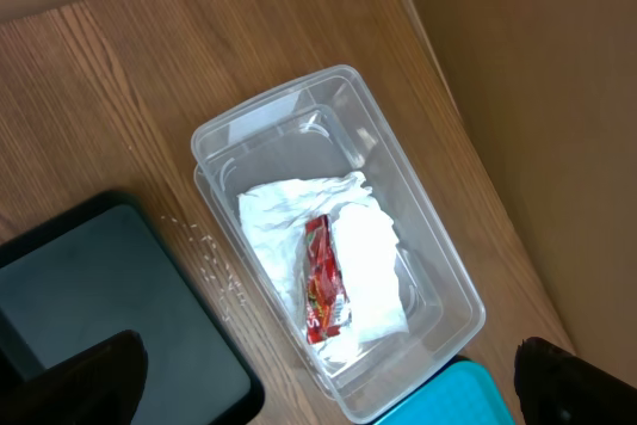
Operator: From this vantage point, how far off is the red wrapper @ (327, 303) (mm)?
Robot: 412 mm
Operator: Please report the left/right offset of the red wrapper @ (327, 303) from the gripper. (Unit: mm)
Robot: Left by 7 mm
